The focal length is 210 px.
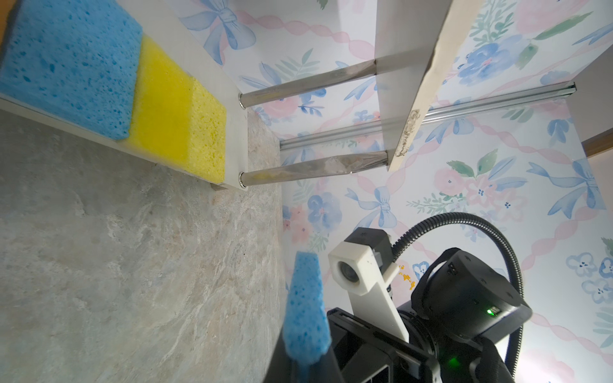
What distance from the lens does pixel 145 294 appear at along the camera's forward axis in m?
0.282

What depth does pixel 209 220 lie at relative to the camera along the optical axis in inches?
16.37

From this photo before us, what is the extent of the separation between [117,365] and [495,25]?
33.98 inches

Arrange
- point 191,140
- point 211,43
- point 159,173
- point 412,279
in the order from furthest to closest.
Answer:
point 412,279 → point 211,43 → point 159,173 → point 191,140

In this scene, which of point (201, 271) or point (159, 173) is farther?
point (201, 271)

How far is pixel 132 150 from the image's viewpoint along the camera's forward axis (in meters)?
0.218

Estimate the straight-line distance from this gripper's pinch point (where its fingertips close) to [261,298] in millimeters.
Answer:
533

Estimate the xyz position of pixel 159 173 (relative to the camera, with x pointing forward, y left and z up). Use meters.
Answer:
(0.321, 0.213, 0.032)

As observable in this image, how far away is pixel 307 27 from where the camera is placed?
448 millimetres

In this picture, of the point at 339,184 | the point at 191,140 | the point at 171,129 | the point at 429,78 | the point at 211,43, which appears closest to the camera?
the point at 429,78

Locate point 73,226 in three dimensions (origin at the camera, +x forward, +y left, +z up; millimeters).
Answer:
(219, 233, -28)

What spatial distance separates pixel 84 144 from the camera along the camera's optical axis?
23.6cm

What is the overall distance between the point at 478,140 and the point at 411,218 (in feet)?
1.091

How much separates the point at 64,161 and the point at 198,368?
1.099ft

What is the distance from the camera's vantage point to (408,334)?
19.9 centimetres

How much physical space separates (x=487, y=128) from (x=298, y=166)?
0.733 meters

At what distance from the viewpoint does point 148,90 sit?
224 mm

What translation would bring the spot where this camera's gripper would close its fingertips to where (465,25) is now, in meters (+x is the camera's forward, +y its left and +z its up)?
(0.015, -0.085, 0.132)

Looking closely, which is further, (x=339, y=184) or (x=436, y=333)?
(x=339, y=184)

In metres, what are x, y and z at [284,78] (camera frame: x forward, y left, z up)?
(0.578, 0.047, 0.297)

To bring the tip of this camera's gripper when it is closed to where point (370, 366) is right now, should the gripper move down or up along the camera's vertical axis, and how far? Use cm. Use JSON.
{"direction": "down", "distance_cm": 6.0}

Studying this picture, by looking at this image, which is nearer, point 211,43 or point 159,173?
point 159,173

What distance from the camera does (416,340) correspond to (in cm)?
19.6

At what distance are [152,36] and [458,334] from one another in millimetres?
423

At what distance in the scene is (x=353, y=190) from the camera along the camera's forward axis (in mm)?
818

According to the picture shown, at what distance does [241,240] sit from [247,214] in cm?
6.8

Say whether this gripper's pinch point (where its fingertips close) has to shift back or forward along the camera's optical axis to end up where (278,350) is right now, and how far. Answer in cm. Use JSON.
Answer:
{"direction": "back", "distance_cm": 2.6}
